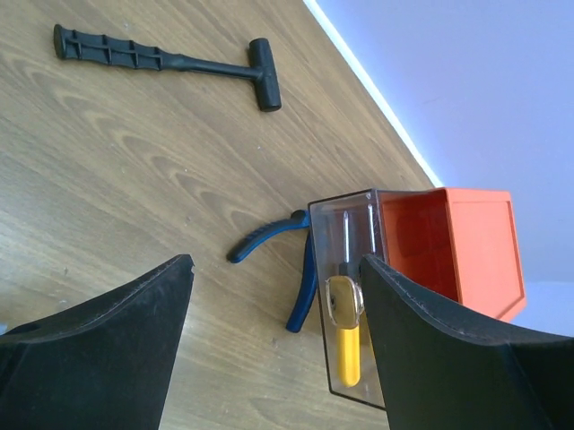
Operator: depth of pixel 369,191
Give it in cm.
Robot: 24.9 cm.
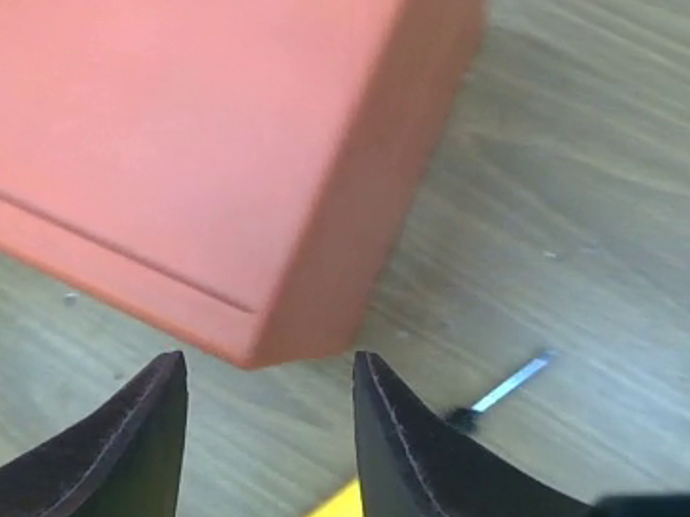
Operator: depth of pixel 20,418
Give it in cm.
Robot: 36.7 cm.
